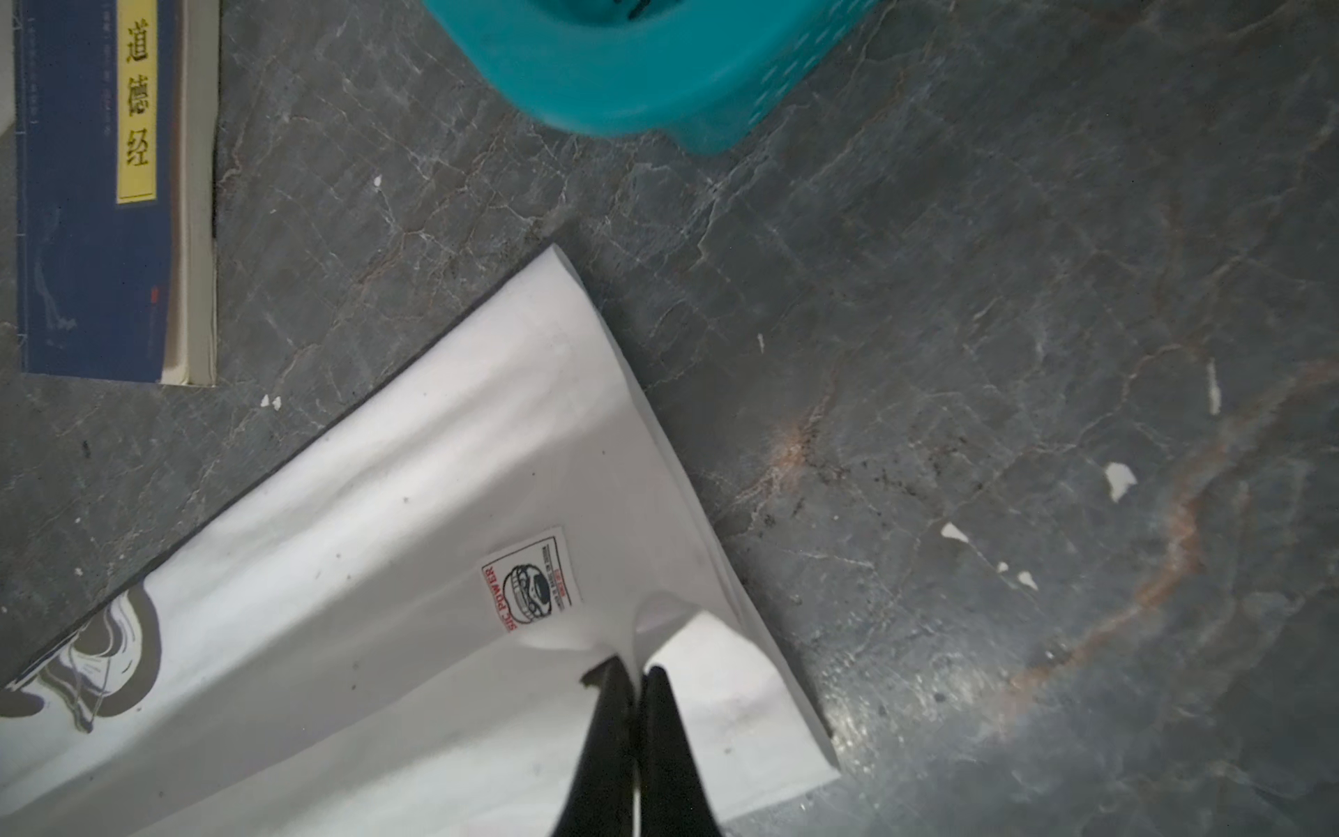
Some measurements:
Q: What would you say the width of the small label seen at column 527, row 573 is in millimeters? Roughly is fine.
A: 35 millimetres
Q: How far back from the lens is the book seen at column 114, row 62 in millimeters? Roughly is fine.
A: 219 millimetres
